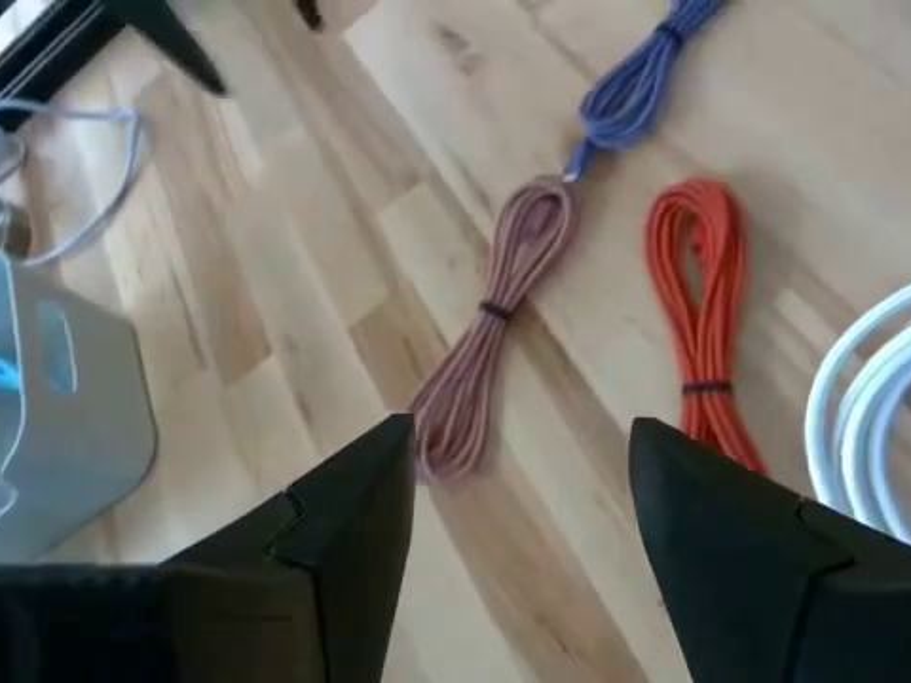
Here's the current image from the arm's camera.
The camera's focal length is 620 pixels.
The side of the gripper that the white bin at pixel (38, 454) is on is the left.
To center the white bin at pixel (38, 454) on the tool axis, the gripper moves 22.2 cm to the left and 9.3 cm down.
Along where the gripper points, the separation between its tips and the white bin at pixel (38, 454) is 16.0 cm.
